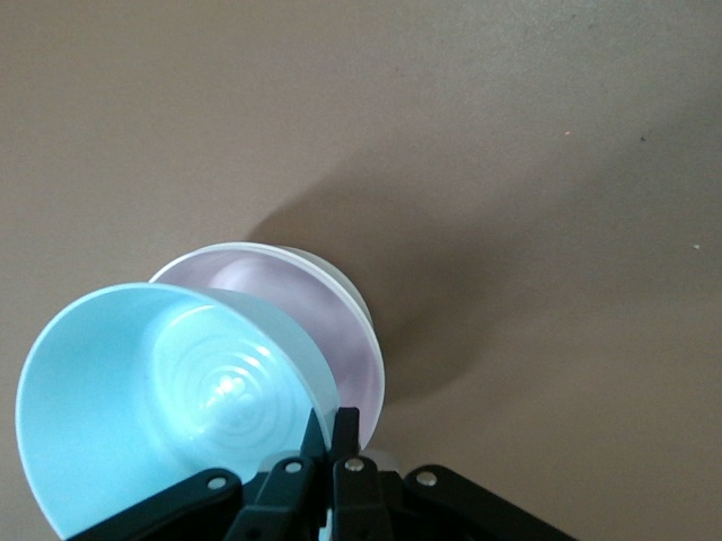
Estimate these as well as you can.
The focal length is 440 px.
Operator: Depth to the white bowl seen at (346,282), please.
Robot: 211 millimetres
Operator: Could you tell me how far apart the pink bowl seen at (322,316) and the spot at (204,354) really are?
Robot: 56 millimetres
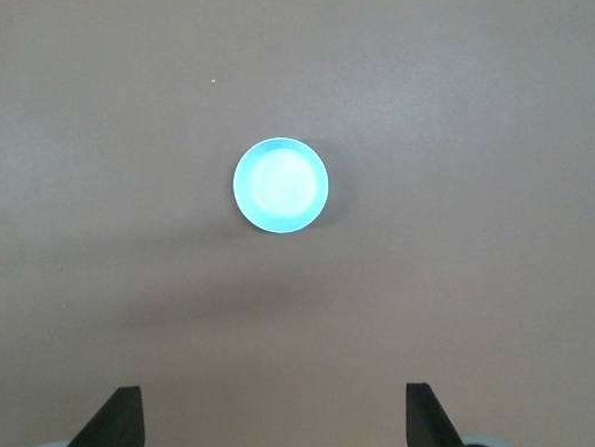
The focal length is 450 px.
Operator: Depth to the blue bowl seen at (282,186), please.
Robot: 608 millimetres
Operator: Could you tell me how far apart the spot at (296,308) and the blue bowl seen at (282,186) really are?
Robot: 175 millimetres
